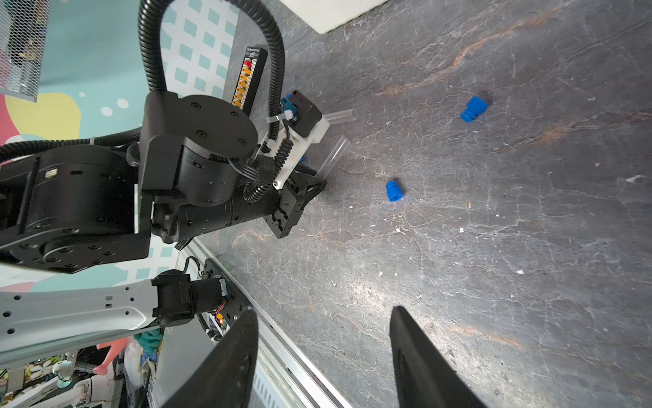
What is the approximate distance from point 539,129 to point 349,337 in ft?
0.952

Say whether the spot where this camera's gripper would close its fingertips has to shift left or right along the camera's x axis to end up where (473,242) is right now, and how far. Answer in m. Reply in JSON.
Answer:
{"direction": "right", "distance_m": 0.147}

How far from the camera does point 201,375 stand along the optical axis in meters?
0.063

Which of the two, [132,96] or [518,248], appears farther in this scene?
[132,96]

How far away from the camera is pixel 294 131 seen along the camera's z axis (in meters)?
0.234

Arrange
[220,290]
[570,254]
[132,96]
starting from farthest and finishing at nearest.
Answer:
[132,96], [220,290], [570,254]

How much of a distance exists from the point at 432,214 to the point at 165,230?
264 mm

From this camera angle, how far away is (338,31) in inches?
14.47

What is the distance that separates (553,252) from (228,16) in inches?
34.28

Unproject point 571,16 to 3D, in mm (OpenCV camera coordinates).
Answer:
(212, -142, 192)

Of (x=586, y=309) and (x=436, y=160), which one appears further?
(x=436, y=160)

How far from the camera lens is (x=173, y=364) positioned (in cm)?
66.2

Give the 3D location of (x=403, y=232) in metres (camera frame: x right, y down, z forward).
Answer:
(0.097, 0.037, 0.266)

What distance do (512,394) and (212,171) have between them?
0.298 m

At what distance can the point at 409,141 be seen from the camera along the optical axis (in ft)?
0.896

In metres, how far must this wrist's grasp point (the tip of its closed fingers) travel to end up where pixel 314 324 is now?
0.273

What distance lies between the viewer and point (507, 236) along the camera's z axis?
8.05 inches

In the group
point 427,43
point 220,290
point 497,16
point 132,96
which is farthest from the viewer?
point 132,96

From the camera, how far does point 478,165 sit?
0.736 ft

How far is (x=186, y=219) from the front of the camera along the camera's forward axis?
21.3 cm

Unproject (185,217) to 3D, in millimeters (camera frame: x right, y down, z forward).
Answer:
(-125, 17, 212)

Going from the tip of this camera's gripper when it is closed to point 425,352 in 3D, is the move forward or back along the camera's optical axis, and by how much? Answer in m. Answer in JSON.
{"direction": "back", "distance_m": 0.025}

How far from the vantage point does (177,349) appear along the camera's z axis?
65.1 centimetres

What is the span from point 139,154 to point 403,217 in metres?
0.260

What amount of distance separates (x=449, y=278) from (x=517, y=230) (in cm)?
7.2

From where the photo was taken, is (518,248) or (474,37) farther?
(474,37)

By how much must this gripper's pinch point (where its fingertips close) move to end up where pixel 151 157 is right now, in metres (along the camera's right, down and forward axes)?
(-0.115, -0.076, 0.059)
